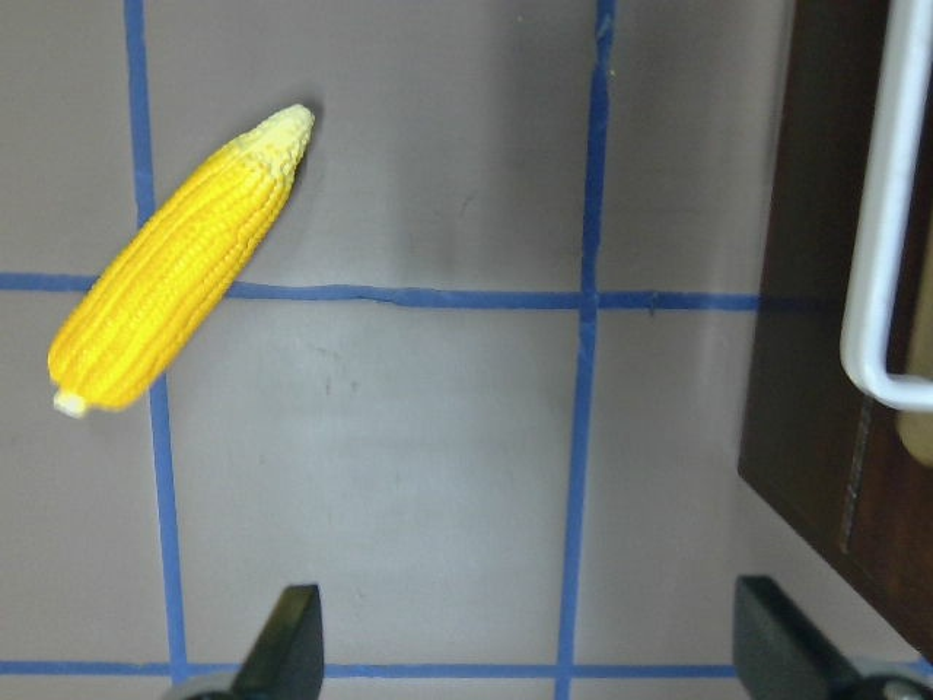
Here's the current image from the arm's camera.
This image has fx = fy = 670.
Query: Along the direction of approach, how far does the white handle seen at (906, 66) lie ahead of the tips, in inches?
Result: approx. 3.5 in
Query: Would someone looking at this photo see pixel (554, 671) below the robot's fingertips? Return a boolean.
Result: true
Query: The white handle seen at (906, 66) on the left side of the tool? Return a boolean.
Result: false
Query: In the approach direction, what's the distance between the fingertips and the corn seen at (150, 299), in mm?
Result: approx. 170 mm
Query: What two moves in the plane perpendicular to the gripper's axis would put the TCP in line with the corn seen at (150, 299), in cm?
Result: 16.5 cm to the left / 6.5 cm up
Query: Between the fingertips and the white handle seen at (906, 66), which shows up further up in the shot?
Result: the white handle seen at (906, 66)
